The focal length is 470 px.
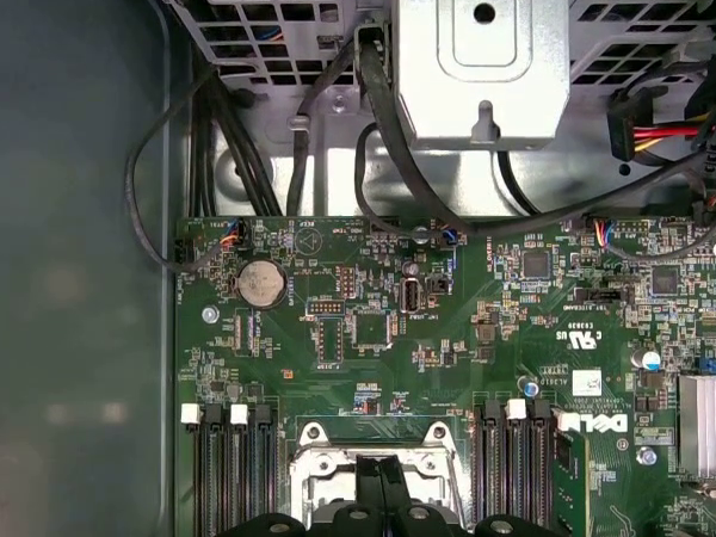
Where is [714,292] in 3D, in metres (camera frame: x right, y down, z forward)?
(0.161, 0.011, 0.212)

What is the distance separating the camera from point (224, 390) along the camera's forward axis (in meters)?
0.210

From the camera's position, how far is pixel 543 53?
133mm

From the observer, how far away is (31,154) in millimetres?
124

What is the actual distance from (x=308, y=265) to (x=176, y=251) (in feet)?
0.190

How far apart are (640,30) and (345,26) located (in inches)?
4.29

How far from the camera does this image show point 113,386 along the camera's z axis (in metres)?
0.164

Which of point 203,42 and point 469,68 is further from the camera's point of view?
point 203,42

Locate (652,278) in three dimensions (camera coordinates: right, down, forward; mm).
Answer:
(132, 5, 212)

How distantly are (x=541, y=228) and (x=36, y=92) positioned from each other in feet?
0.633

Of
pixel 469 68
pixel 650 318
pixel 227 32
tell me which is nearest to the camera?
pixel 469 68

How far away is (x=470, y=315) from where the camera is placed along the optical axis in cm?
21.1

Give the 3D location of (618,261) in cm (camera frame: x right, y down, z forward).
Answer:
(11.8, -0.3, 21.2)

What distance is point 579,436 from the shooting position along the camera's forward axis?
0.592 feet

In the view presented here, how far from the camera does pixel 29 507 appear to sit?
0.119 meters

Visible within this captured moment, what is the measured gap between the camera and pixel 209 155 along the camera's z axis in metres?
0.230

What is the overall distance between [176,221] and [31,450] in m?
0.116

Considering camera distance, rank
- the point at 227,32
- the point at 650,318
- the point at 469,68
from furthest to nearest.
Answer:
the point at 650,318
the point at 227,32
the point at 469,68

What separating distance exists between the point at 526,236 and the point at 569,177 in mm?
42

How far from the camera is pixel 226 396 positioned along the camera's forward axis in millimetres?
209

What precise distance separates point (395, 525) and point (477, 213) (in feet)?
0.504

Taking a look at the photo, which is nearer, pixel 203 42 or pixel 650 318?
pixel 203 42

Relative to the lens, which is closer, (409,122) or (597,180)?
(409,122)
